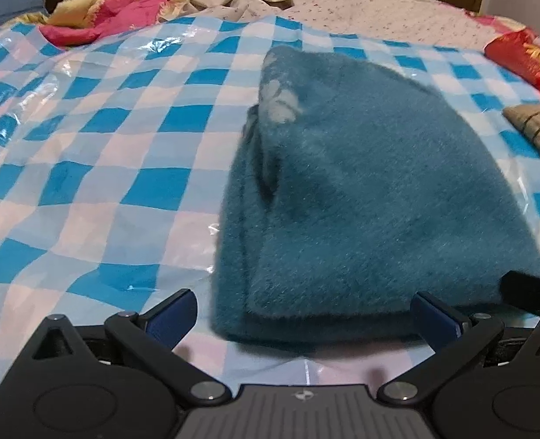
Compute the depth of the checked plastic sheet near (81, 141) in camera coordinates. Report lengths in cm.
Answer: 33.1 cm.
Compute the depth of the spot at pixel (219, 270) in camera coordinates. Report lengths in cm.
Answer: 20.6 cm.
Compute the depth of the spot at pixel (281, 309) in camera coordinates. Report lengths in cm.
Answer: 16.3 cm.
